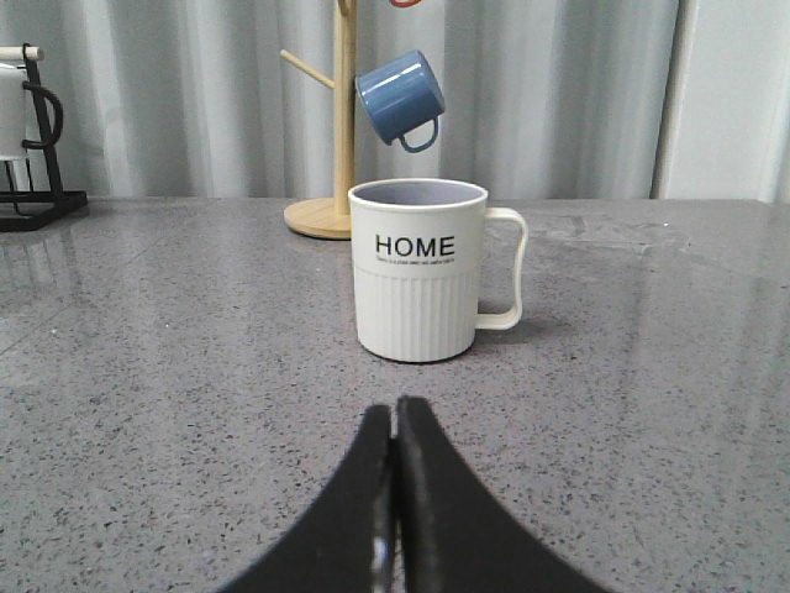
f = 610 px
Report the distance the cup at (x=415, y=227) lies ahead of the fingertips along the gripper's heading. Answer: 8.6in
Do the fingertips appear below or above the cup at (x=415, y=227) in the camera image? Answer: below
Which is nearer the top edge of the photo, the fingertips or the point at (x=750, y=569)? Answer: the fingertips
